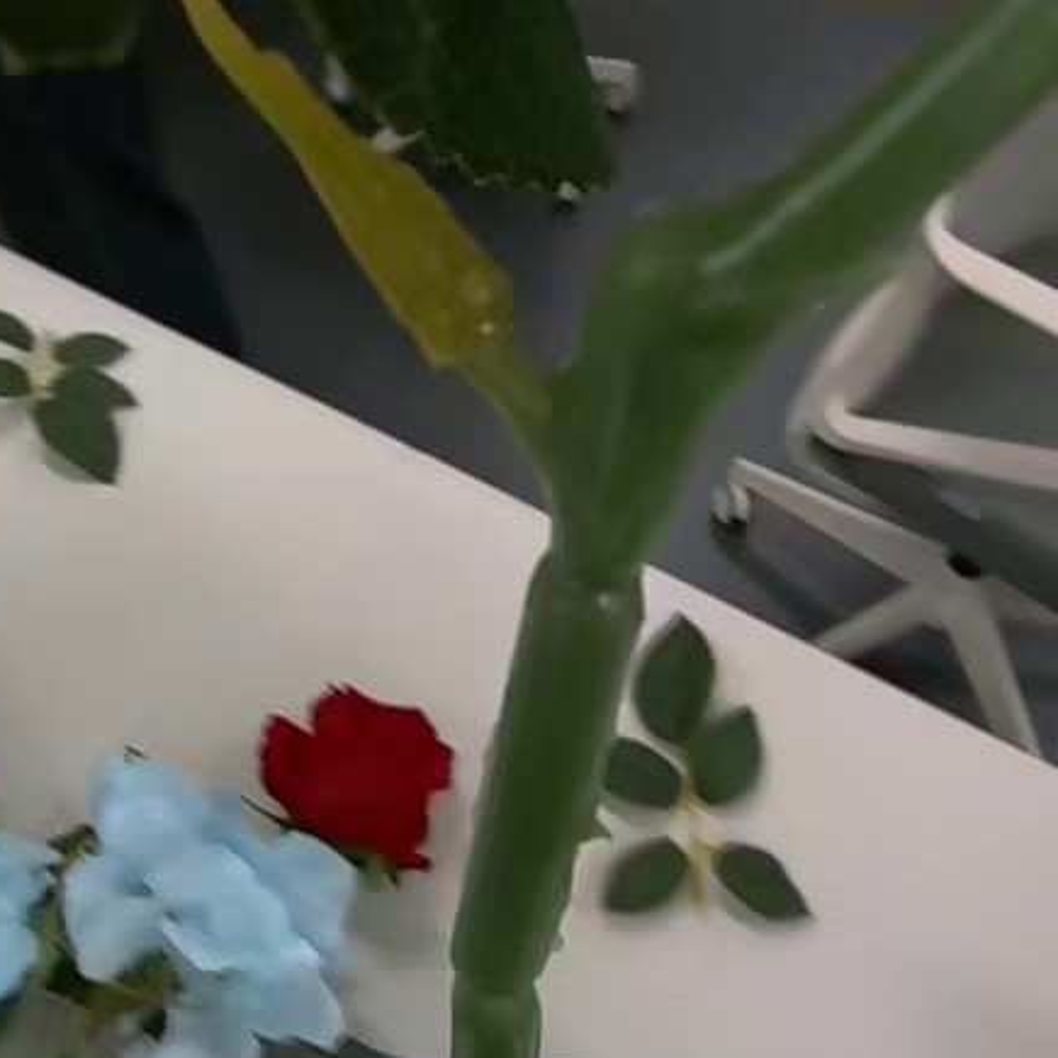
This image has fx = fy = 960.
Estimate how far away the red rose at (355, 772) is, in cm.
40.5
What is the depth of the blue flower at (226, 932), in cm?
30.3
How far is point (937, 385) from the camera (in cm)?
89.9
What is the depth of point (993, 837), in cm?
42.0
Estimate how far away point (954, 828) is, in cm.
42.3
